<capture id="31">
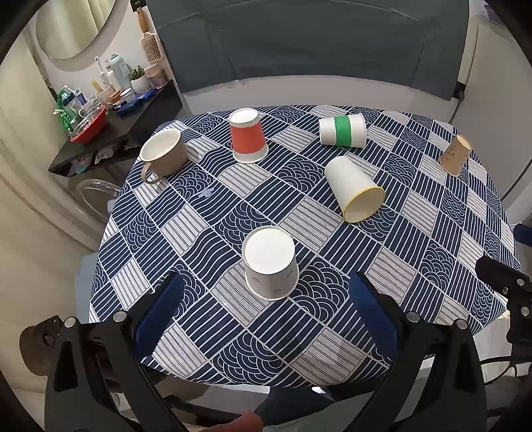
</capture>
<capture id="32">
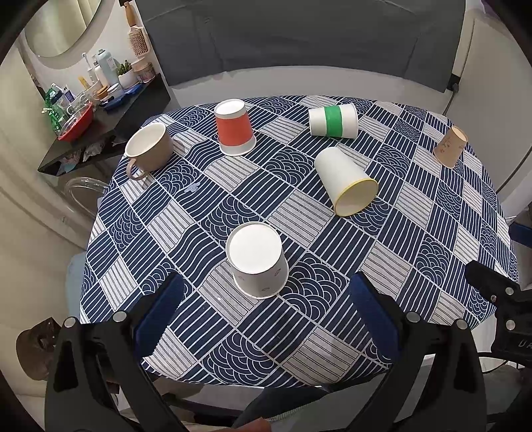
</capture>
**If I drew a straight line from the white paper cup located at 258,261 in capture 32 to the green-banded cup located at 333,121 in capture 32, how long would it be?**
That's roughly 297 millimeters.

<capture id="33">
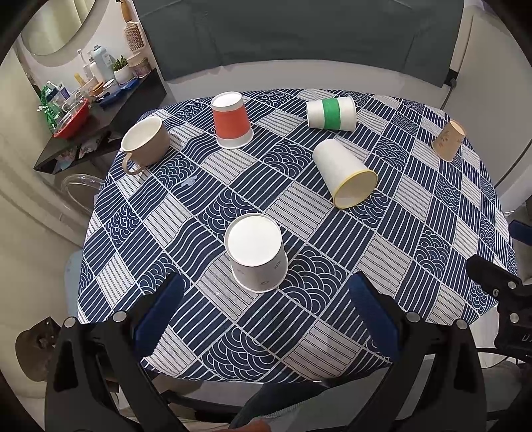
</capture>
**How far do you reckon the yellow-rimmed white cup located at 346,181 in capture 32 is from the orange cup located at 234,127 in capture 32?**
Around 208 millimeters.

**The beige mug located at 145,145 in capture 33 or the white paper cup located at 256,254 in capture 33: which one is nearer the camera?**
The closer one is the white paper cup.

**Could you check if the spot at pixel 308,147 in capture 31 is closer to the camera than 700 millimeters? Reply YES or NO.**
YES

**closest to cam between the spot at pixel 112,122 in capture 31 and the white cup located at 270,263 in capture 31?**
The white cup located at 270,263 in capture 31, it seems.

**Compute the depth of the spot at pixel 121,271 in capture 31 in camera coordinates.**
304 millimeters from the camera.

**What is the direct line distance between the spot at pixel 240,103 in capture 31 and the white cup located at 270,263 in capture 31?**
About 729 millimeters, straight-line.

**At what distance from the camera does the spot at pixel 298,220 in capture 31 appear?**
The spot at pixel 298,220 in capture 31 sits about 322 millimeters away.

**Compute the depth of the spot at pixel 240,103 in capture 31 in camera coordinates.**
It's about 721 millimeters away.

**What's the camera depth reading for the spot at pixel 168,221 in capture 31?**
Depth: 349 millimeters.

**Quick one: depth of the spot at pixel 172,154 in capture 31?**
364 millimeters, roughly.

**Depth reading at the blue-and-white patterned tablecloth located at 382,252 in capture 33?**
259 millimeters or so.

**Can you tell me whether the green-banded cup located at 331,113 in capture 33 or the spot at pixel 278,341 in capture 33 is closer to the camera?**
Going with the spot at pixel 278,341 in capture 33.

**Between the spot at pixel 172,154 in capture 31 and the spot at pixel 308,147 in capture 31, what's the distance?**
About 276 millimeters apart.

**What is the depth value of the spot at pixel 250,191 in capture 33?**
Estimated at 324 millimeters.

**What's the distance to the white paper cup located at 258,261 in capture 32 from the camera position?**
Close to 187 millimeters.

